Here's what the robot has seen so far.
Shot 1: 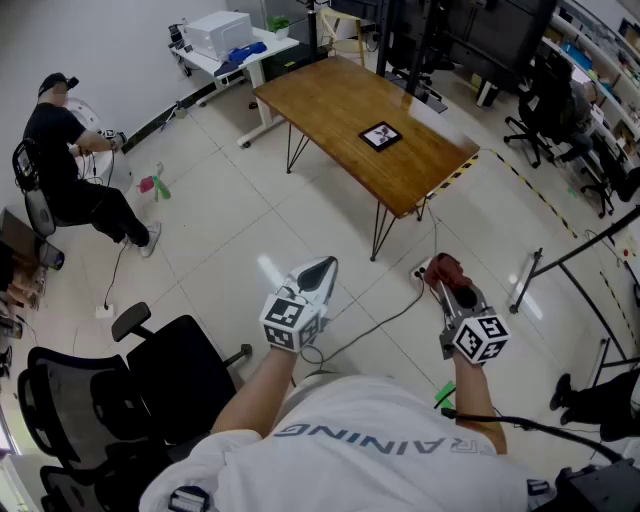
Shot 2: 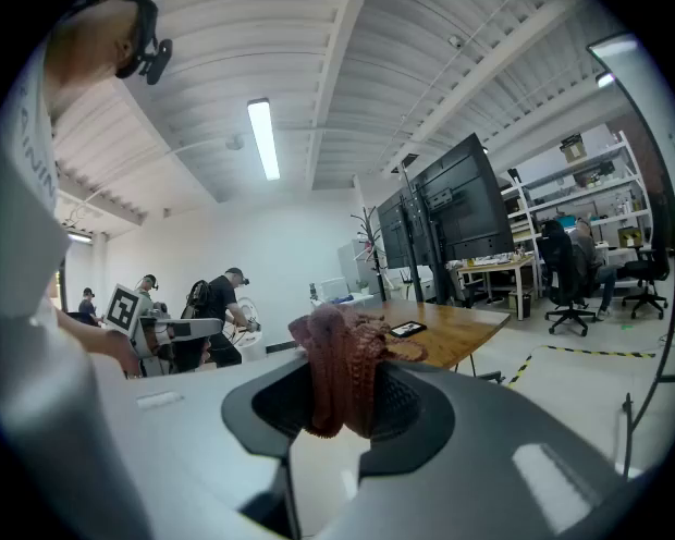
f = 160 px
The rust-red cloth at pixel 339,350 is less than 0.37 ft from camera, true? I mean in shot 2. yes
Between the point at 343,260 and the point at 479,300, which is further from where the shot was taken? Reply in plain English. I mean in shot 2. The point at 343,260 lies farther out.
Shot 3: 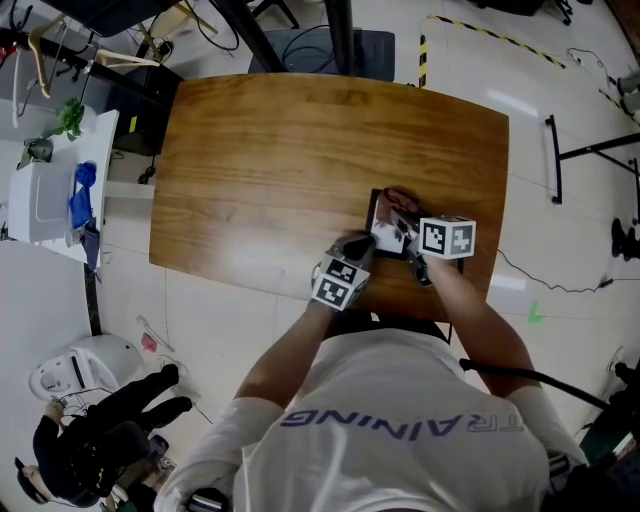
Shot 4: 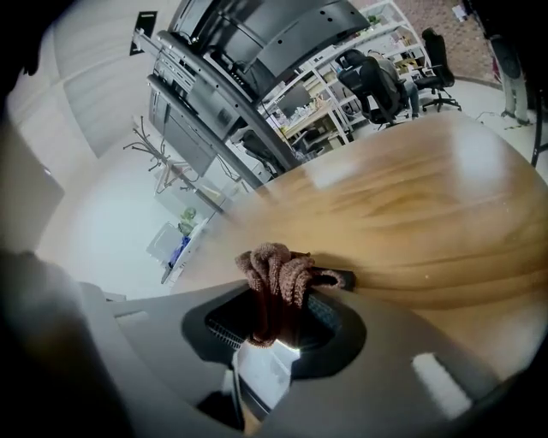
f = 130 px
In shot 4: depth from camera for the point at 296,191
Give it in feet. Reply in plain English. Approximately 1 ft.
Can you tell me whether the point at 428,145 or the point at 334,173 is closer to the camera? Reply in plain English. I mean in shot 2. I'd say the point at 428,145.
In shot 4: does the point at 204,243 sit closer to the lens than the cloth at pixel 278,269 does no
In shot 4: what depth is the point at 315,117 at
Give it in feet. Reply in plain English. The depth is 5 ft.
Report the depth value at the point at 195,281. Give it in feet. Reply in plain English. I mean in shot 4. Roughly 1 ft.
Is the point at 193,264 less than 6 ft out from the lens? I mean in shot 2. no
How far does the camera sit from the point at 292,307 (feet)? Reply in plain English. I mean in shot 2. I'd estimate 9 ft.
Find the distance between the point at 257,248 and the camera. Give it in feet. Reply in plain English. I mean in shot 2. Somewhere near 9 ft.
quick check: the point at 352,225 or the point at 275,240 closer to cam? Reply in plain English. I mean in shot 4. That would be the point at 352,225.
